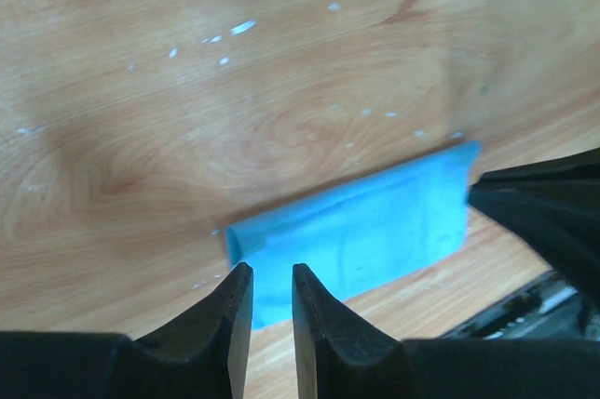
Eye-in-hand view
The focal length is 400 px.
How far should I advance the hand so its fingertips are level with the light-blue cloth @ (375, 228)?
about 45 mm
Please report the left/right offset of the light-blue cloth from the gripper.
right: 51 mm
